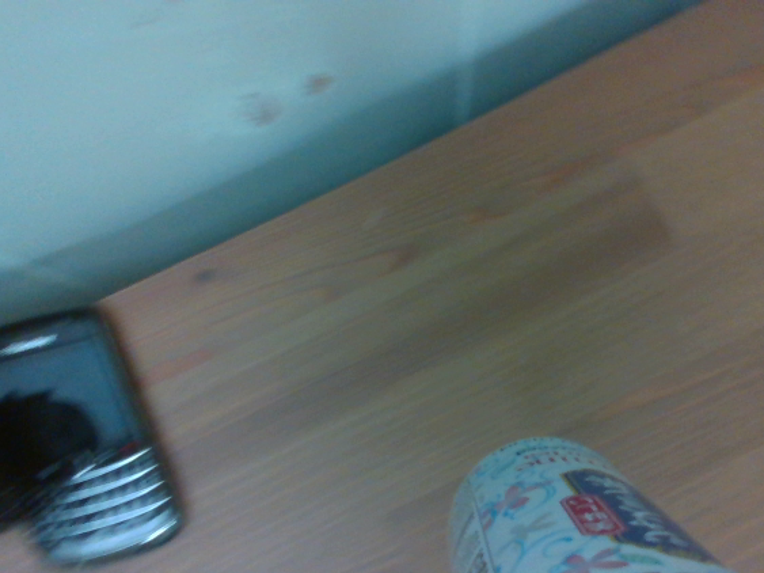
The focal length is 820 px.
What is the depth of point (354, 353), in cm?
35.8
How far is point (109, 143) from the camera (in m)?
0.353
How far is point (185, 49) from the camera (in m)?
0.321
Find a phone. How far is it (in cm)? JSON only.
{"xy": [86, 456], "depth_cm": 35.7}
